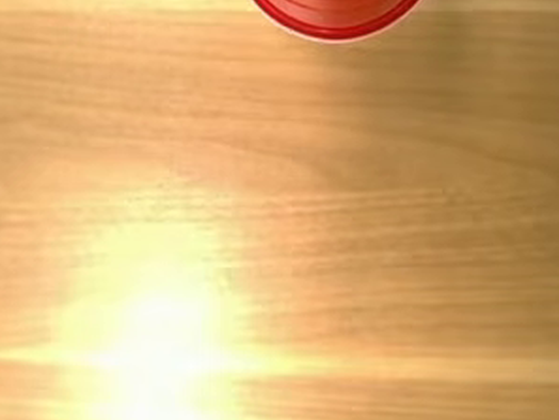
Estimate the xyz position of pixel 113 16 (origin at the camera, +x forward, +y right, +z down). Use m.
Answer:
(0.331, -0.073, -0.086)

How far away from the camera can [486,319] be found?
330mm

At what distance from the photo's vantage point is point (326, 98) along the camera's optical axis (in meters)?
0.328

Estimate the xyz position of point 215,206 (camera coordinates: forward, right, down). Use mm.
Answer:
(334, -29, -1)

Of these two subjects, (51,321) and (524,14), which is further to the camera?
(51,321)

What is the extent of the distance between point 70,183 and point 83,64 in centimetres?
5.3

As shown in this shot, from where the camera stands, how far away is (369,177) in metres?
0.329

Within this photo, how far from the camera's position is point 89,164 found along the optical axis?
13.22 inches

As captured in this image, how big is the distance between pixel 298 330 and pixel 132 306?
7.7 centimetres

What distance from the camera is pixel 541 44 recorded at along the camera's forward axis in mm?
321

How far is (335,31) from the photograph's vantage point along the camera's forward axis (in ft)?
1.051

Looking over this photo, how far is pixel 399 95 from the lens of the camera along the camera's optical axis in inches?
12.84

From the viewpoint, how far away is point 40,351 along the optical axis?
1.126ft

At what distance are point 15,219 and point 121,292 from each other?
0.059m

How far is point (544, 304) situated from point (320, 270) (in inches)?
4.03

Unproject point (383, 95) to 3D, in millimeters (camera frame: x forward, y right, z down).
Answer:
(326, 46, -50)

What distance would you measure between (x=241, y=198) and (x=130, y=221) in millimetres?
52

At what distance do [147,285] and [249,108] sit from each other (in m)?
0.093

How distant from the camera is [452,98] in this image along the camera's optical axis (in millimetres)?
325
